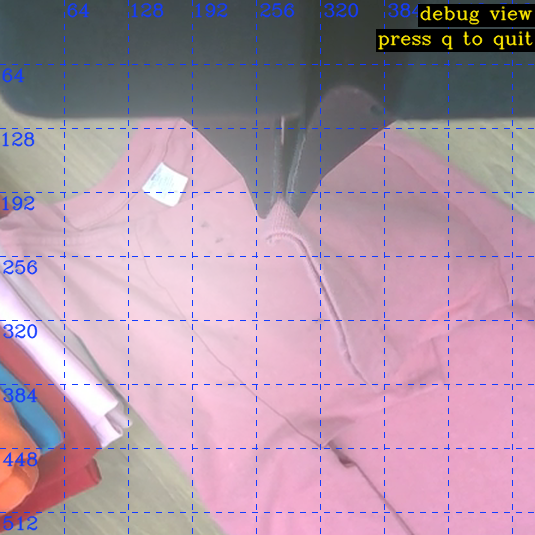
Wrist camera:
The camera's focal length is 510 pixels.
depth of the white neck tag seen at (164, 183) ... 0.374 m
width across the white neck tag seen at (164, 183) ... 0.027 m
